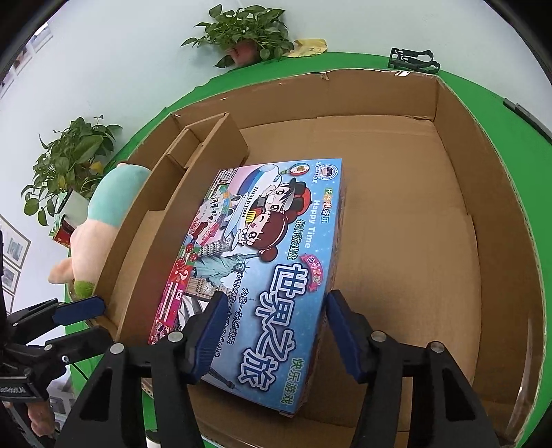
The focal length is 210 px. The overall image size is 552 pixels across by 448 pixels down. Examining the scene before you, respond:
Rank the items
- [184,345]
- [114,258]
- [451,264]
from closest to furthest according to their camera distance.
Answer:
[184,345] < [451,264] < [114,258]

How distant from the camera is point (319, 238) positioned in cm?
14.2

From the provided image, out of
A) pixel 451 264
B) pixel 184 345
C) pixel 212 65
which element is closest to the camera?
pixel 184 345

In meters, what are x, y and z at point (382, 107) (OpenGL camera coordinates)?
(0.148, 0.183, -0.231)

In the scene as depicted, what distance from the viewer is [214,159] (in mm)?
218

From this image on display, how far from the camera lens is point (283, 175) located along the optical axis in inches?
7.35

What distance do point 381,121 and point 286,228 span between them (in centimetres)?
22.1

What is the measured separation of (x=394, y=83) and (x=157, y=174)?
0.329 meters

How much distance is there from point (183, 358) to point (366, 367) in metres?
0.070

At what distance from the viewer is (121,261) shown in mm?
189

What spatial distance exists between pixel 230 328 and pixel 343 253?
0.343 feet

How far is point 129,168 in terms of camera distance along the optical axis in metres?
0.226

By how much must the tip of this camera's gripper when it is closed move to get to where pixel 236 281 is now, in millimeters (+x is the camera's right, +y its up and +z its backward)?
(-29, 7, -15)

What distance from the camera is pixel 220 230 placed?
6.92 inches

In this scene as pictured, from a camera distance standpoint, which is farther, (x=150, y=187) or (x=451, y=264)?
(x=150, y=187)

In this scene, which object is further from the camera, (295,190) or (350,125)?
(350,125)

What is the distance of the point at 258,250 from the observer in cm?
15.2

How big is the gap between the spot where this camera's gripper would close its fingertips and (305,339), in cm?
3.2

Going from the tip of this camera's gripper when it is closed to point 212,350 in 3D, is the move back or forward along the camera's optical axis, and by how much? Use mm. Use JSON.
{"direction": "back", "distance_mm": 41}

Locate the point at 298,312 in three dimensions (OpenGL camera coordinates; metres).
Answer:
(0.013, -0.044, -0.121)

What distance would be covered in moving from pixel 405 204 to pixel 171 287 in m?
0.221

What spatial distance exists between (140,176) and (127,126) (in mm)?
961

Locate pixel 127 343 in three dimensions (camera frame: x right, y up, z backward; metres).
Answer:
(-0.118, -0.083, -0.123)

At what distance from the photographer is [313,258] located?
0.444ft

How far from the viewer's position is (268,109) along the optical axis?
0.283m

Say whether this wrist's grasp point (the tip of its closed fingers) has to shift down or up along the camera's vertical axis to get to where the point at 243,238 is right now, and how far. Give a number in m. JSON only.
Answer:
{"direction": "up", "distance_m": 0.036}

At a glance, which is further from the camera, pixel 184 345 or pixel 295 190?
pixel 295 190
